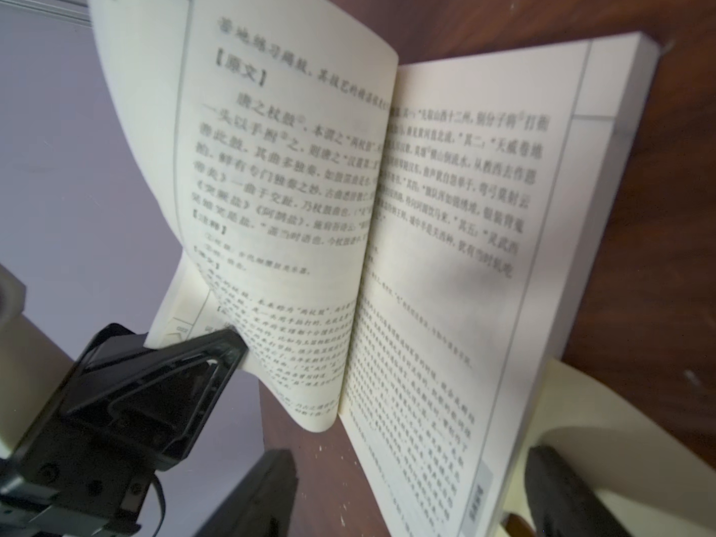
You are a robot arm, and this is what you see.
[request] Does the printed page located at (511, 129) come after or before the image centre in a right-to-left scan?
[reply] before
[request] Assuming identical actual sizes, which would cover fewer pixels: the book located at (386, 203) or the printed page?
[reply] the book
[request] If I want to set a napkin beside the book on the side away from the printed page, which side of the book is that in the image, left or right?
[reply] left
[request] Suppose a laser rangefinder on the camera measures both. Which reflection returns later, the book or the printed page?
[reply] the book
